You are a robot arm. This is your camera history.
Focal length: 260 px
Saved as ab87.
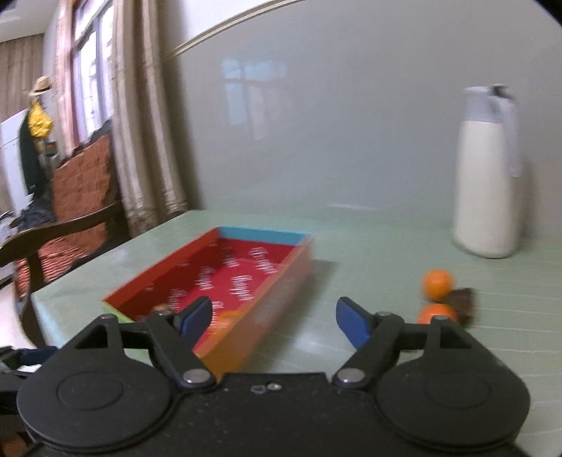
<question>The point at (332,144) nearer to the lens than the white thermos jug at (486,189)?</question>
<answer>no</answer>
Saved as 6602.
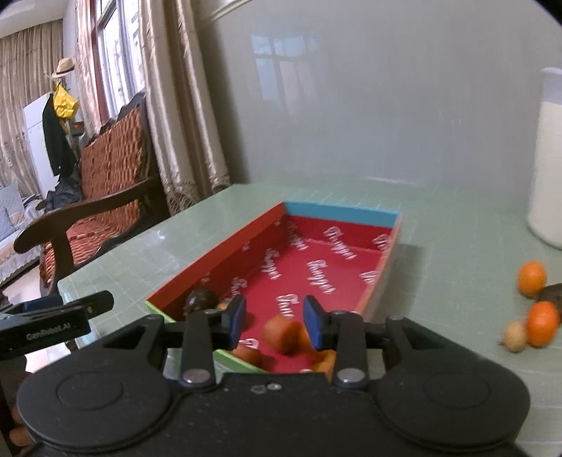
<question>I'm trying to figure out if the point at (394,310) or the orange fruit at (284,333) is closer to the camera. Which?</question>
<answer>the orange fruit at (284,333)</answer>
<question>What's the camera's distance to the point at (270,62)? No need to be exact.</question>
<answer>535 mm</answer>
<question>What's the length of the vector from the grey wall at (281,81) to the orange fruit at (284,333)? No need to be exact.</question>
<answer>573 mm</answer>
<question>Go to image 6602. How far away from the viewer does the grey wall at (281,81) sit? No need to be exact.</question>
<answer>545 mm</answer>
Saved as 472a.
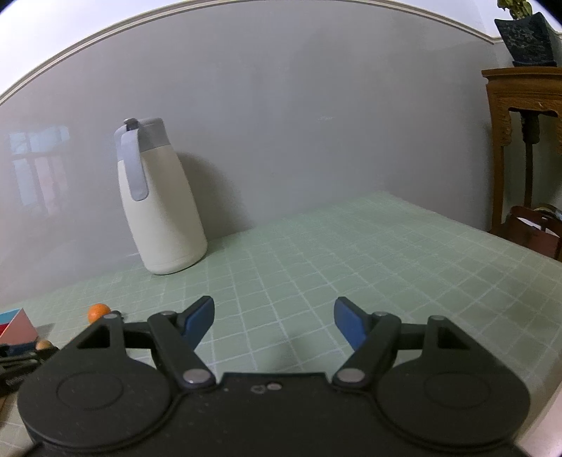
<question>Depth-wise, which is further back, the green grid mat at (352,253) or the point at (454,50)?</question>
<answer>the point at (454,50)</answer>
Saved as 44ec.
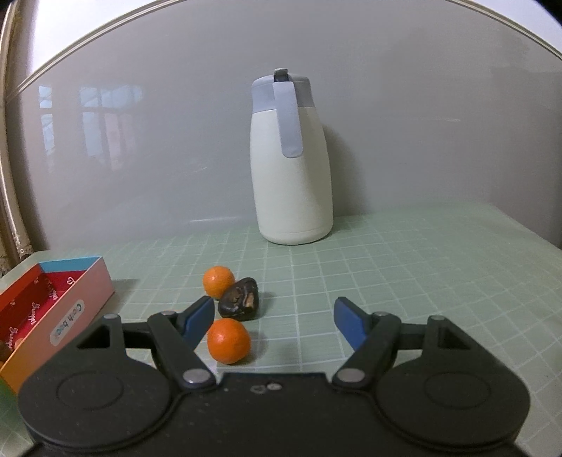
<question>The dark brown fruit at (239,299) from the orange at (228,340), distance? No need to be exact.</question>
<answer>63 mm</answer>
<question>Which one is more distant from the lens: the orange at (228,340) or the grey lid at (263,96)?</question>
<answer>the grey lid</answer>
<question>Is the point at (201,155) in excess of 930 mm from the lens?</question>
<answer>no</answer>
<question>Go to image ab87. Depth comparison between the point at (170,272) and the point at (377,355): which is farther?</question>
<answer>the point at (170,272)</answer>
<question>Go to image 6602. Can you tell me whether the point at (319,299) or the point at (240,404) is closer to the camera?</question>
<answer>the point at (240,404)</answer>
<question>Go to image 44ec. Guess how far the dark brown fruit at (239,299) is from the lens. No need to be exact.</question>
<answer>255 mm</answer>
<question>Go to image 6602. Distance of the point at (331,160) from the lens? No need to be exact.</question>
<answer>568 mm</answer>
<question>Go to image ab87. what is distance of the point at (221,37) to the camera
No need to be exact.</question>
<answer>549 mm</answer>
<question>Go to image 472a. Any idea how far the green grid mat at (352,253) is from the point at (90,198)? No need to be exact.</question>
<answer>536 mm</answer>
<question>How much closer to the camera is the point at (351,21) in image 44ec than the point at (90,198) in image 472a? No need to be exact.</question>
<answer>93 mm</answer>
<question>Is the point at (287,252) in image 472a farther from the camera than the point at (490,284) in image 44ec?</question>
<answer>yes</answer>
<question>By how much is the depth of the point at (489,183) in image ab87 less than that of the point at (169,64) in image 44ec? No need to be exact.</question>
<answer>140 mm</answer>
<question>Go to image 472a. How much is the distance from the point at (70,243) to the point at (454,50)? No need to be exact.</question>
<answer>1241 mm</answer>
